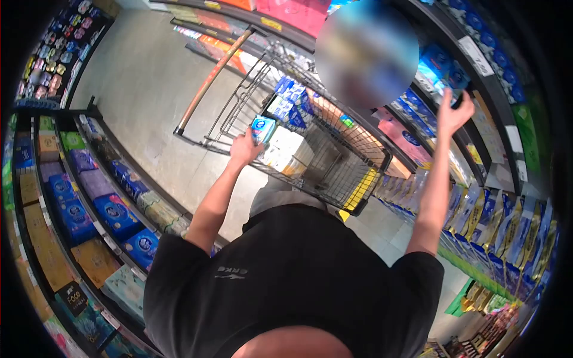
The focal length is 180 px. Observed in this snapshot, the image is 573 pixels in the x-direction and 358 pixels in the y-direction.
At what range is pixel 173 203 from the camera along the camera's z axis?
53.80 inches

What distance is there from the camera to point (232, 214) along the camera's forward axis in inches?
55.02

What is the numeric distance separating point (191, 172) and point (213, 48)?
0.995 metres

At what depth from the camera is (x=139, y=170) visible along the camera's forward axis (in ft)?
4.476

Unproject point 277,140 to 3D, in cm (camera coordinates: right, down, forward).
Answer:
(-3.0, -14.0, 66.6)

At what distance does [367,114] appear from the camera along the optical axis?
0.877 metres

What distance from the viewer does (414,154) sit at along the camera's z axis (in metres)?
0.787

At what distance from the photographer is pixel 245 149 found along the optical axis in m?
0.506

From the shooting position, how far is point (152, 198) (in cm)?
121.1

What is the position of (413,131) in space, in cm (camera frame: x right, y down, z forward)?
(50.3, -18.6, 57.9)

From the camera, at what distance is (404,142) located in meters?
0.782

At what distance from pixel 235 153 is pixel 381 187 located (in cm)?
119.4

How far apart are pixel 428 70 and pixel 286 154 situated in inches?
21.69

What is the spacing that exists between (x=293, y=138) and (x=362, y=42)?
1.331 feet

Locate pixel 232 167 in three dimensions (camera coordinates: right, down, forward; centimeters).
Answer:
(-14.2, -2.9, 47.7)

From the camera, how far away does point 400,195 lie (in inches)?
37.84

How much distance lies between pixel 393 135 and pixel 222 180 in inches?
33.22
